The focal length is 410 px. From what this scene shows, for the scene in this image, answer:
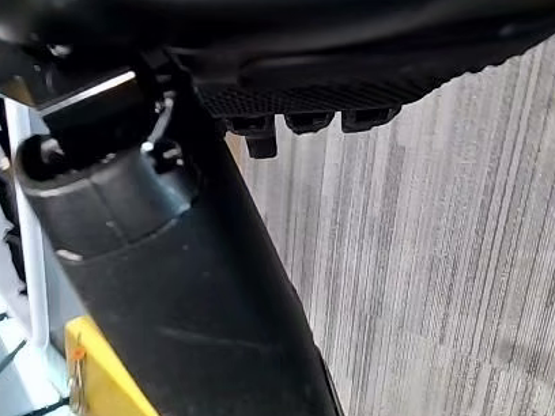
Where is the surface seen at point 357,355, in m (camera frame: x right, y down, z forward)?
(0.154, 0.291, 0.807)

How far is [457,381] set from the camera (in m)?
0.67

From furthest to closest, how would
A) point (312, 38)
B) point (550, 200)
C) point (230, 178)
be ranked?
point (550, 200), point (230, 178), point (312, 38)

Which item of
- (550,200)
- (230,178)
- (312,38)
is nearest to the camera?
(312,38)

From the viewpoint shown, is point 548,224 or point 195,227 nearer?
point 195,227

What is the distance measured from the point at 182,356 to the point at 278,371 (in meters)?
0.02

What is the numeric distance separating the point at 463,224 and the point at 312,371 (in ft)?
2.06

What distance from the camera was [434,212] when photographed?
2.228 ft

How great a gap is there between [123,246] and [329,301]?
81.1cm

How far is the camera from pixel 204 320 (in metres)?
0.07

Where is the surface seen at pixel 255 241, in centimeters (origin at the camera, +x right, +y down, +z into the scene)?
(-0.4, 0.6, 7.6)

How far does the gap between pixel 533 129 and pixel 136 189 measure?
636 millimetres

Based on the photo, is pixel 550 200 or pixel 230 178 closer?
pixel 230 178

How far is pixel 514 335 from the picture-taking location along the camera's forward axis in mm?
614

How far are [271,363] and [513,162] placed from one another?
2.030ft

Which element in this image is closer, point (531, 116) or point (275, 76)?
point (275, 76)

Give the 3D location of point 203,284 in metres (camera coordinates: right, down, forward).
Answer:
(-0.013, 0.013, 0.069)

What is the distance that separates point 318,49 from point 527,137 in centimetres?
62.3

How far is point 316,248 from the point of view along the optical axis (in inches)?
33.72

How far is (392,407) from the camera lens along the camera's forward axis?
0.76 metres

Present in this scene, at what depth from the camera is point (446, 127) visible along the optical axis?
652 mm

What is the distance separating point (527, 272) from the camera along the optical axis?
0.60 meters

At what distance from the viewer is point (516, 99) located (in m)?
0.58
